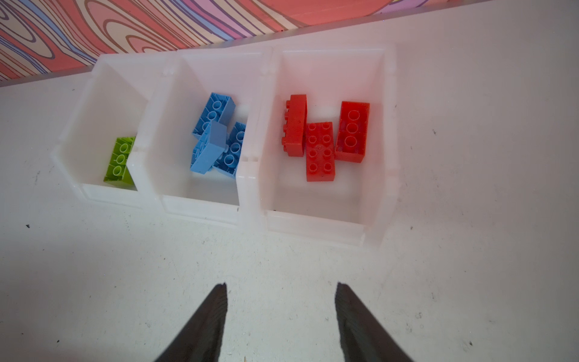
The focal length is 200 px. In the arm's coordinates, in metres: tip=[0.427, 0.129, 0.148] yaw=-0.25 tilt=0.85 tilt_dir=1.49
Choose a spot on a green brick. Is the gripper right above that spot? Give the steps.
Green brick: at (117, 177)
Going straight down, the gripper lands at: (301, 276)
Offset right in the image ≈ -0.248 m
Offset up in the image ≈ 0.119 m
Image right, in the arm's axes = (cos(yaw), sin(yaw)) = (cos(-0.25), sin(-0.25)) = (0.969, -0.247)
Image up, in the arm's axes = (-sin(yaw), cos(yaw)) = (0.247, 0.969)
Move = offset right × image right + offset up × image up = -0.248 × (0.969, -0.247) + 0.119 × (0.247, 0.969) = (-0.211, 0.177) m
Target = tip + move = (0.427, 0.129) + (-0.211, 0.177) = (0.216, 0.306) m
Distance to move = √((-0.211)² + 0.177²) = 0.275 m
Lined up (within 0.02 m)? 0.275 ≥ 0.02, so no
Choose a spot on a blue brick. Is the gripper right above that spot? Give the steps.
Blue brick: at (220, 107)
Going straight down, the gripper lands at: (301, 276)
Offset right in the image ≈ -0.097 m
Offset up in the image ≈ 0.198 m
Image right, in the arm's axes = (cos(yaw), sin(yaw)) = (cos(-0.25), sin(-0.25)) = (0.969, -0.247)
Image up, in the arm's axes = (-sin(yaw), cos(yaw)) = (0.247, 0.969)
Move = offset right × image right + offset up × image up = -0.097 × (0.969, -0.247) + 0.198 × (0.247, 0.969) = (-0.045, 0.216) m
Target = tip + move = (0.427, 0.129) + (-0.045, 0.216) = (0.382, 0.345) m
Distance to move = √((-0.045)² + 0.216²) = 0.221 m
Lined up (within 0.02 m)? 0.221 ≥ 0.02, so no
